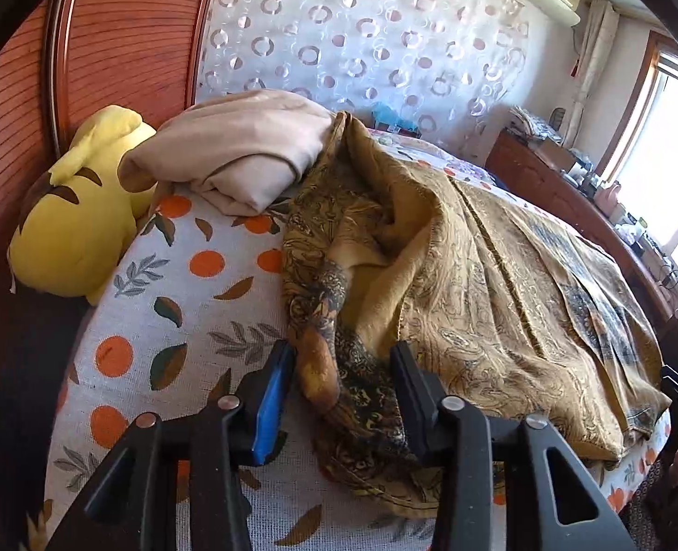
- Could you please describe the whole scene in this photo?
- A black two-armed gripper reaches over a bed covered with a pale sheet printed with orange fruit and leaves. A patterned mustard-gold cloth is spread across the bed, with a bundled beige cloth and a yellow plush toy near the wooden headboard. In the background are a patterned curtain, a cluttered wooden cabinet and a bright window.
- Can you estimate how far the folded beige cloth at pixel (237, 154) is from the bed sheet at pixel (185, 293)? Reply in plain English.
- distance from the bed sheet at pixel (185, 293) to the folded beige cloth at pixel (237, 154) is roughly 9.8 cm
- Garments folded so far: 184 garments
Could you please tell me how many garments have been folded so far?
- So far, 184 garments have been folded.
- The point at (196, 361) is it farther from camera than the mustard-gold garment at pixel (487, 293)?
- no
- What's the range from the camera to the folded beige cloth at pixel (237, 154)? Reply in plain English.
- As far as I can tell, the folded beige cloth at pixel (237, 154) is 17.3 cm from the camera.
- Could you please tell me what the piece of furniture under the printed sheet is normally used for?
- Sleeping and resting.
